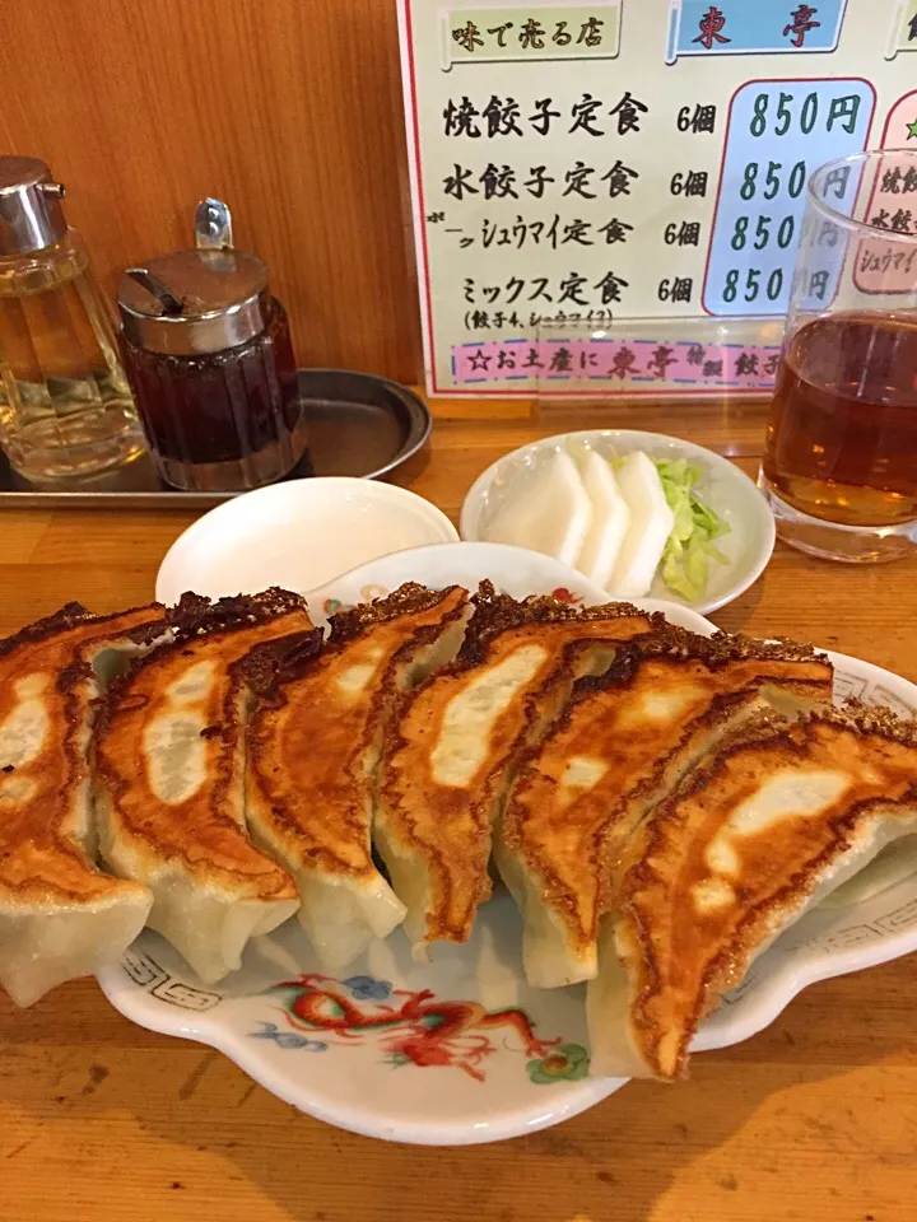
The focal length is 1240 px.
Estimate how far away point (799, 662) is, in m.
0.327
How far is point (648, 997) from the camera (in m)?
0.273
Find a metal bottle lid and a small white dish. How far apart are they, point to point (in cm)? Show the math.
Metal bottle lid: pixel (195, 301), depth ≈ 39.6 cm
Small white dish: pixel (653, 444), depth ≈ 44.1 cm
Difference across the image ≈ 15.8 cm
Depth difference = 44.1 − 39.6 = 4.5 cm
Total distance = √(difference across the image² + depth difference²) = √(15.8² + 4.5²) = 16.4 cm
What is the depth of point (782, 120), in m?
0.398
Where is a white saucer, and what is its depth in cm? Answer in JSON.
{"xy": [296, 537], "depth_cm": 42.5}
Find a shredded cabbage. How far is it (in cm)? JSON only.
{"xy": [688, 532], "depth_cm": 41.1}
